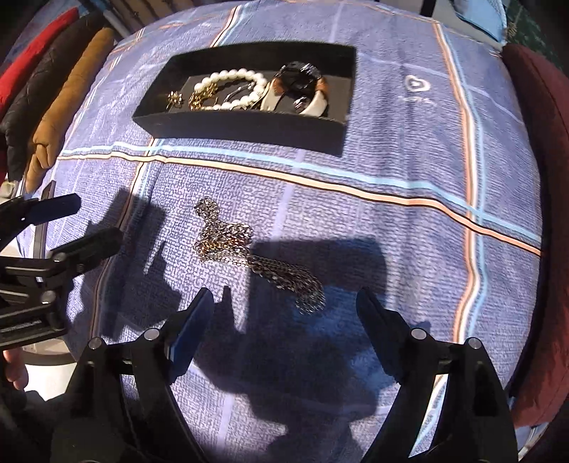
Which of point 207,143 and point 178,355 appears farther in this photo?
point 207,143

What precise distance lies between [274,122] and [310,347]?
0.156 meters

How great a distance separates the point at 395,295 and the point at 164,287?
6.70 inches

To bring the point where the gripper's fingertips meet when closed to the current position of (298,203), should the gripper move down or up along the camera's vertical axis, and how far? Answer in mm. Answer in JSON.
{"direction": "up", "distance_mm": 58}

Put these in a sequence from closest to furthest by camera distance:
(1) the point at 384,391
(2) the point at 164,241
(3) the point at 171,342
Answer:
(3) the point at 171,342 → (1) the point at 384,391 → (2) the point at 164,241

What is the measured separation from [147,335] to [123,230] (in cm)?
15.3

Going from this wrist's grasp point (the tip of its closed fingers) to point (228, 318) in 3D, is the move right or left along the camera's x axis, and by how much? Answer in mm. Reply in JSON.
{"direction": "left", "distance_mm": 39}

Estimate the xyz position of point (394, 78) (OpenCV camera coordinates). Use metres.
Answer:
(0.114, -0.159, 0.164)

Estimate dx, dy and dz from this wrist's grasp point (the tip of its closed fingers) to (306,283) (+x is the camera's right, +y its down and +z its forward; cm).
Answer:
(1.4, -0.3, 1.4)

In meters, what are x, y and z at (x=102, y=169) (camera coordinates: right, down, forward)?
(-0.223, -0.078, 0.193)

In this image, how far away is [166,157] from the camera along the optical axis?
0.187 m

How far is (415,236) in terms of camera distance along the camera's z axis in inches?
5.14

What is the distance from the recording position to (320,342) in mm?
131

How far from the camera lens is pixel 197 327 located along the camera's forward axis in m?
0.087

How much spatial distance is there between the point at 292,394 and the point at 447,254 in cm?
14.6

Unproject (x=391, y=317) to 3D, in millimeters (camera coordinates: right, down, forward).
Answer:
(46, 36, 80)

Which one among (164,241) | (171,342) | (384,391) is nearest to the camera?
(171,342)

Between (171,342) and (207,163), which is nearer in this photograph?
(171,342)

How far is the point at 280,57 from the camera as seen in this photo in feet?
0.547

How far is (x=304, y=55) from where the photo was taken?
15.8 cm

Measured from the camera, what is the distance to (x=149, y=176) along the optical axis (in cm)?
18.2

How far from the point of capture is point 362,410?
111 mm

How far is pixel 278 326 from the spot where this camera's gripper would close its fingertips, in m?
0.028

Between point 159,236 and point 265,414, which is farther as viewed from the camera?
point 159,236

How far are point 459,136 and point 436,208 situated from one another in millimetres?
87

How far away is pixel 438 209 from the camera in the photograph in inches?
5.11

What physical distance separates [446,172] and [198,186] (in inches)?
8.14
